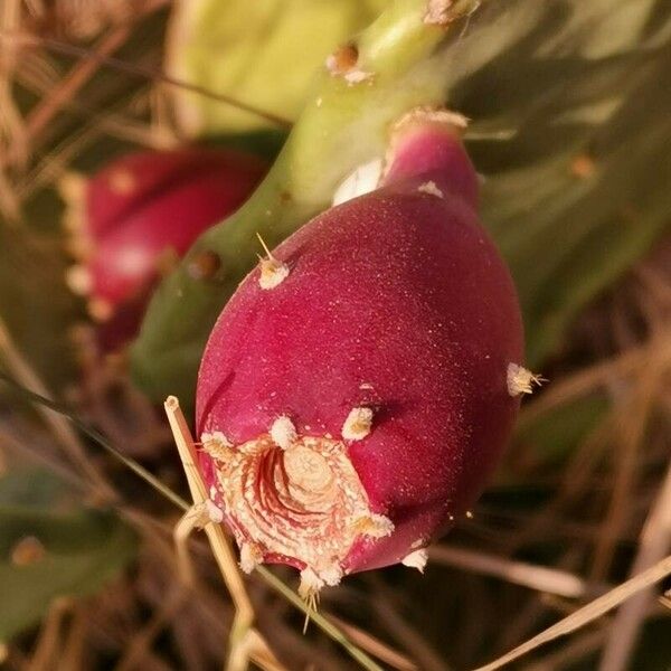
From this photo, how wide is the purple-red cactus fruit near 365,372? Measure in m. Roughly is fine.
0.03 m.
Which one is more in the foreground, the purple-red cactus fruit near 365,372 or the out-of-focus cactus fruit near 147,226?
The purple-red cactus fruit.
